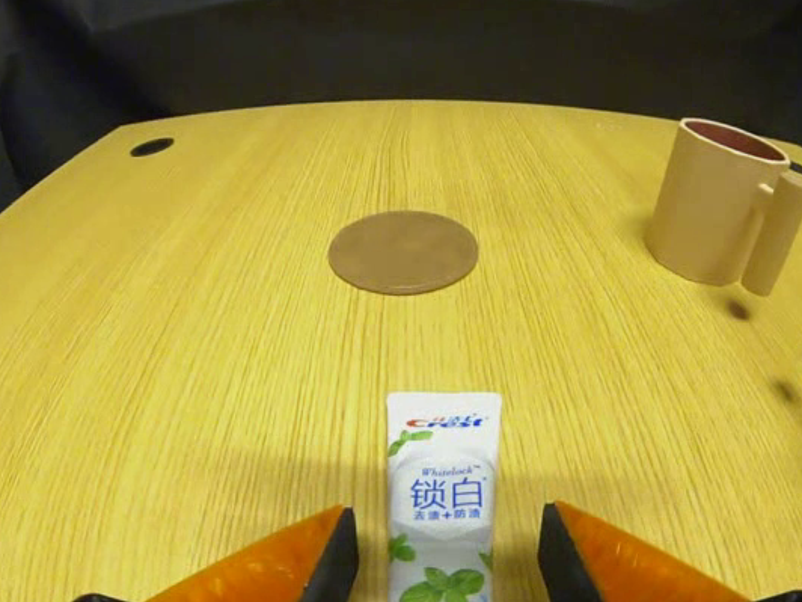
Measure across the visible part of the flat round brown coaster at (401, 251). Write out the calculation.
Actual span ≈ 9.7 cm
Edge pixels: (327, 253), (478, 253)
Span in the image = 478 - 327 = 151 px
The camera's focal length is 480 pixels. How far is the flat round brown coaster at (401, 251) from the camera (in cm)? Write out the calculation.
Distance = focal length * actual span / span in the image = 480 * 9.7 / 151 = 30.8 cm
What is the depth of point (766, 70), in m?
0.501
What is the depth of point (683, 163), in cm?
25.3
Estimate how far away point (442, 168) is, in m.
0.412
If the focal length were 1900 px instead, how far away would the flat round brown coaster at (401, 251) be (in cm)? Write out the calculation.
Distance = focal length * actual span / span in the image = 1900 * 9.7 / 151 = 122.1 cm
